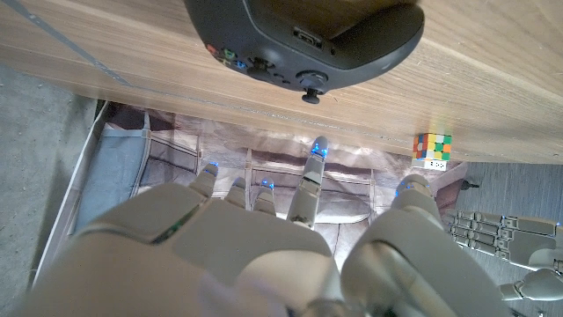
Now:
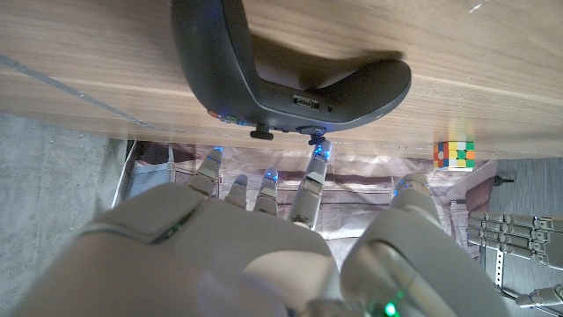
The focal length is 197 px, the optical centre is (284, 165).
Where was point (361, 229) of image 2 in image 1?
[339, 217]
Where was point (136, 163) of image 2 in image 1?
[107, 125]
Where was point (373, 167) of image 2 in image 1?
[355, 158]
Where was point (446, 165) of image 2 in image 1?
[424, 156]
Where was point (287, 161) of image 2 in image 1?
[271, 142]
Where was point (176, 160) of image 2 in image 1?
[152, 128]
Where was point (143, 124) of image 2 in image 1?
[114, 76]
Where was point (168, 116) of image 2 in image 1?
[142, 67]
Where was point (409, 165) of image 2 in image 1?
[389, 159]
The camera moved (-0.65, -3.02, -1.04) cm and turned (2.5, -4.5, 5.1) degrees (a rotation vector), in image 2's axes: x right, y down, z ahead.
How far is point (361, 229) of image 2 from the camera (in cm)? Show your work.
Match in image 1: (339, 217)
Lens distortion: small
Without the rotation = (339, 217) rotated by (-2.5, 4.5, -5.1) degrees = (362, 222)
Disparity in y = 222 - 229 = -7 px, too small to triangulate
Depth by eye ≈ 77.3 cm
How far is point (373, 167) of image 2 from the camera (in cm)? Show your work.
Match in image 1: (355, 158)
Lens distortion: small
Without the rotation = (355, 158) rotated by (-2.5, 4.5, -5.1) degrees = (372, 159)
Disparity in y = 159 - 167 = -8 px, too small to triangulate
Depth by eye ≈ 85.8 cm
